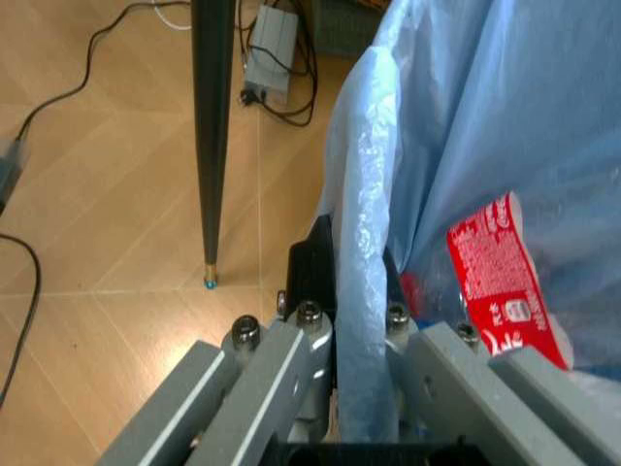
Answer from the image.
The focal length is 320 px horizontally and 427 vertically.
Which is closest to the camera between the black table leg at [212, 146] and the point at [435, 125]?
That would be the point at [435, 125].
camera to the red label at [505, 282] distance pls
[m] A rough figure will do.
Estimated at 0.18 meters.
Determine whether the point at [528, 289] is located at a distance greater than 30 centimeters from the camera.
no
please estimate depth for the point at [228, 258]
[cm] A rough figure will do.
I'd say 81 centimeters.
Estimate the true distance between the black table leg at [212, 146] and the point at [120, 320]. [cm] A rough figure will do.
About 47 centimeters apart.
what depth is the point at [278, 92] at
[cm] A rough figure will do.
Approximately 96 centimeters.
